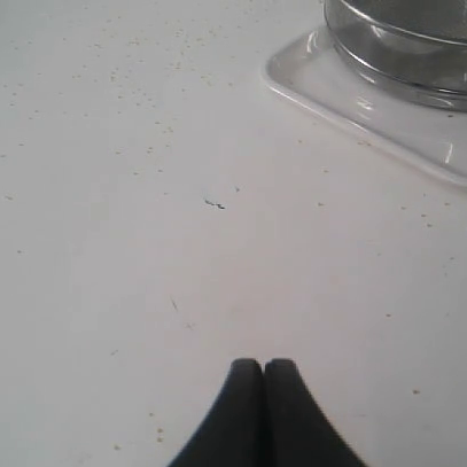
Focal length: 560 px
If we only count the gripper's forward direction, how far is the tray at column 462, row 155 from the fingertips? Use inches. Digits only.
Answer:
8
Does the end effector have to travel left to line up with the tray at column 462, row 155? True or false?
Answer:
false
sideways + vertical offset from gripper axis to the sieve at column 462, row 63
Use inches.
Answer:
4 right, 2 up
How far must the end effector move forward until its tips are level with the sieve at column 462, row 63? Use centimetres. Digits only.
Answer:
23
